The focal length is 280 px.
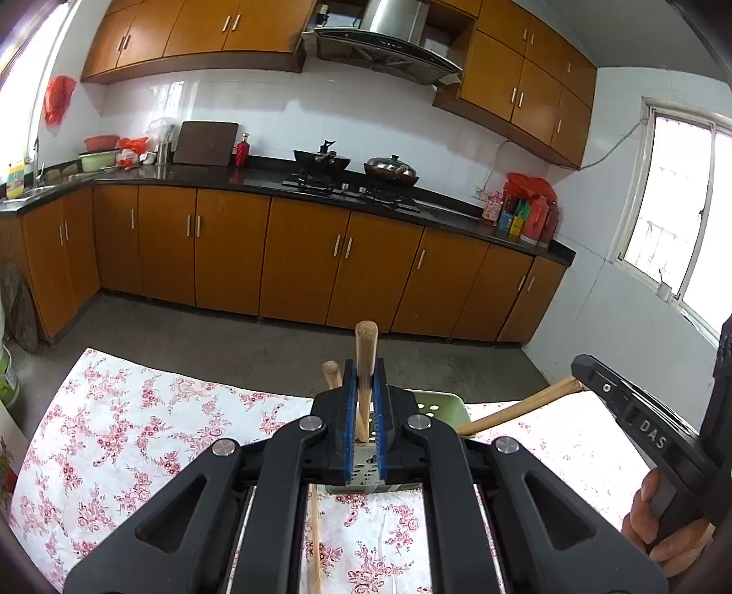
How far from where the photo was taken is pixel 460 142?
1.658 m

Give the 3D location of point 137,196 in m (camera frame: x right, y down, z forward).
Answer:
(-1.153, -0.507, 1.010)

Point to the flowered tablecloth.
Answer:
(137, 425)

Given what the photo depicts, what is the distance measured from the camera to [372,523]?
252 millimetres

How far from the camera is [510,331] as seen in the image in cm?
179.4

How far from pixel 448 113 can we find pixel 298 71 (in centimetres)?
101.5

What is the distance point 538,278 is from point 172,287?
7.281 ft

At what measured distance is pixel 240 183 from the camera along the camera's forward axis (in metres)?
1.150

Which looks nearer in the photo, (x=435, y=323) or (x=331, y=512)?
(x=331, y=512)

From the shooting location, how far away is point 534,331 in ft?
6.080

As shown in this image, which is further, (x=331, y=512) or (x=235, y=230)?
(x=235, y=230)

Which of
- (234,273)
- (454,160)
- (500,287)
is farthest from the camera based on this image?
(454,160)

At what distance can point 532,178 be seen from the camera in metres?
1.726

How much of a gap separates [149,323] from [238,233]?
72.6 cm

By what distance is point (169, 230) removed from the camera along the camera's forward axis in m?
1.136

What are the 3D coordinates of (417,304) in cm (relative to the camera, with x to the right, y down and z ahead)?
(29.1, 4.0, 157.3)

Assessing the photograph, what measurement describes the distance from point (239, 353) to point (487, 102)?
1908 millimetres

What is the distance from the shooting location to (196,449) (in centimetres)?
26.9

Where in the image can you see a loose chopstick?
(315,538)
